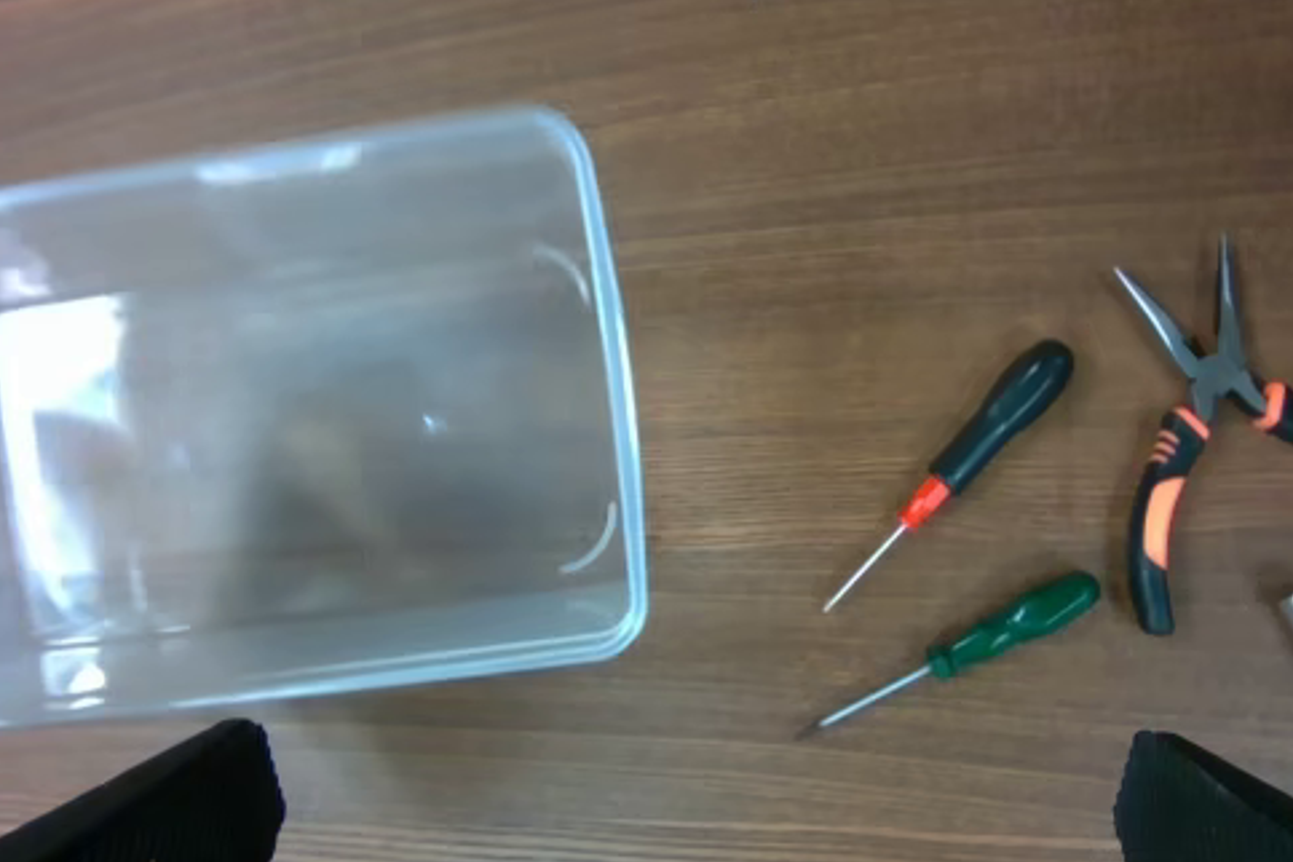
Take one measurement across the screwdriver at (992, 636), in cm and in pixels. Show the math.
True span ≈ 13.8 cm
Edges: (798, 734), (1099, 583)
Span in the image = √((1099 − 798)² + (734 − 583)²) = 337 px
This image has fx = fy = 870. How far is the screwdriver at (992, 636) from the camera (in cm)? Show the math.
Depth = focal length × true span ÷ span in the image = 870 × 13.8 ÷ 337 = 35.6 cm
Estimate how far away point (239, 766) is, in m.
0.088
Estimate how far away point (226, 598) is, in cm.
44.5
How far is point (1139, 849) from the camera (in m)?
0.092
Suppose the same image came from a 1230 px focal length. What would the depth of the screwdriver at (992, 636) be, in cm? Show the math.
Depth = focal length × true span ÷ span in the image = 1230 × 13.8 ÷ 337 = 50.4 cm
